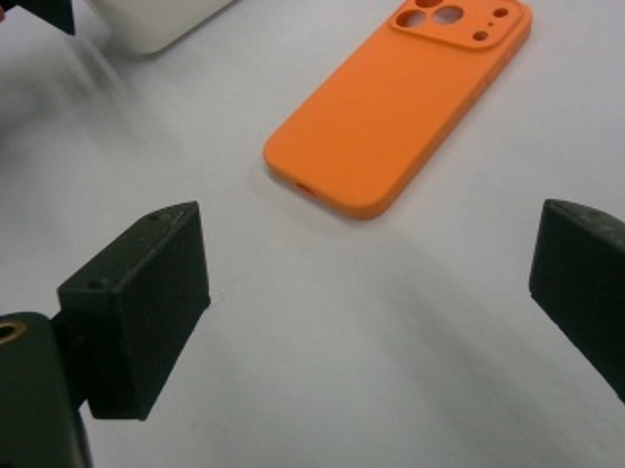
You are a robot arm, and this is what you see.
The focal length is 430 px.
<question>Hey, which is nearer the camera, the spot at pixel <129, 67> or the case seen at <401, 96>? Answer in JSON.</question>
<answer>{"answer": "case seen at <401, 96>"}</answer>
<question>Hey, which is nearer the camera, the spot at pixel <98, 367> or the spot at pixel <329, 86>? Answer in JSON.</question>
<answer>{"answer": "spot at pixel <98, 367>"}</answer>
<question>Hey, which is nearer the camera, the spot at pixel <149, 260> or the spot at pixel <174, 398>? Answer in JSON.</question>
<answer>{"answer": "spot at pixel <149, 260>"}</answer>
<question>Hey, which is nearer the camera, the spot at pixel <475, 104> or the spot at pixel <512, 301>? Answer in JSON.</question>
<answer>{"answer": "spot at pixel <512, 301>"}</answer>
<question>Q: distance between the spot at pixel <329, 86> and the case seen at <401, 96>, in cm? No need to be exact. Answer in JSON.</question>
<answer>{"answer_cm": 4}</answer>
